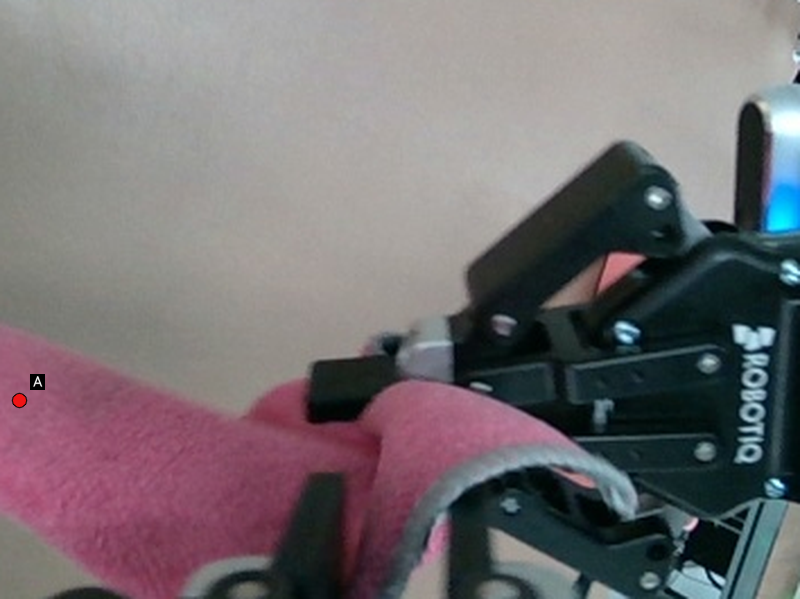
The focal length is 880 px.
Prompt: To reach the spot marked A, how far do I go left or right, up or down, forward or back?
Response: Relative to the jaws and in their own frame, the spot marked A is 8.2 cm to the left, 2.4 cm up and 2.3 cm forward.

